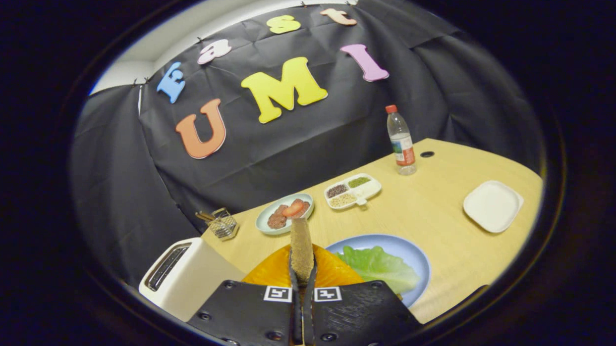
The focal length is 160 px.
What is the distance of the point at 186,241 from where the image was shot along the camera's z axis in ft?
0.568

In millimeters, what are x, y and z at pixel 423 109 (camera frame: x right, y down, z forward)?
(667, -424, 665)

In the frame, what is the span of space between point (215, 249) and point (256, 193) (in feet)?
1.350

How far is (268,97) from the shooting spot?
26.34 inches

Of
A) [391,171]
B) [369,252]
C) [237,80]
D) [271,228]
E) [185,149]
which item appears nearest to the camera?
[369,252]

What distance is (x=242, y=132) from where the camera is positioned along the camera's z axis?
708 mm

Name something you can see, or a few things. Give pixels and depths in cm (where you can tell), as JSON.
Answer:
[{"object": "desk", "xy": [433, 211], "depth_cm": 23.7}, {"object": "white dish", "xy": [493, 204]}, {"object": "orange plate", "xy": [269, 274], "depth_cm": 8.0}, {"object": "greens", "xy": [378, 265], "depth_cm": 16.6}, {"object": "divided tray", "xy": [353, 189], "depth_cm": 45.8}, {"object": "blue plate", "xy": [408, 248], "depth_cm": 17.7}]

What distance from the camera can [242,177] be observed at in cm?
75.9

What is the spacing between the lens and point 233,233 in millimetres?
471

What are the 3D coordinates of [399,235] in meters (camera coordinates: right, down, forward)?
(0.166, 0.129, 0.232)

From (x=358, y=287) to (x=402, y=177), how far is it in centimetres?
45.4

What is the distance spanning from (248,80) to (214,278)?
2.872 feet

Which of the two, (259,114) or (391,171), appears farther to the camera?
(259,114)

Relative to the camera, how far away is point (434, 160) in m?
0.423

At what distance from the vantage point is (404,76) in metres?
0.607

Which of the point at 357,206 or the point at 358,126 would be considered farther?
the point at 358,126

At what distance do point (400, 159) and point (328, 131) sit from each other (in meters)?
0.400

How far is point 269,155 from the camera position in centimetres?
74.0
